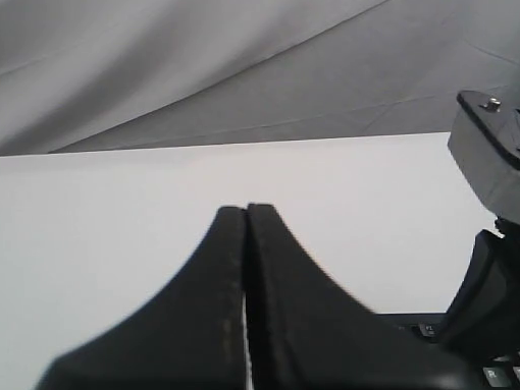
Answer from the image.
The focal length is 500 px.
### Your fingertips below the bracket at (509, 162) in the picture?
Yes.

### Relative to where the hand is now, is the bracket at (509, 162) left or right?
Right.

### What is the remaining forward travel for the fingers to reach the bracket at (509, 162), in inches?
0.7 inches.

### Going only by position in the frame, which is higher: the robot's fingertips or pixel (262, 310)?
The robot's fingertips.

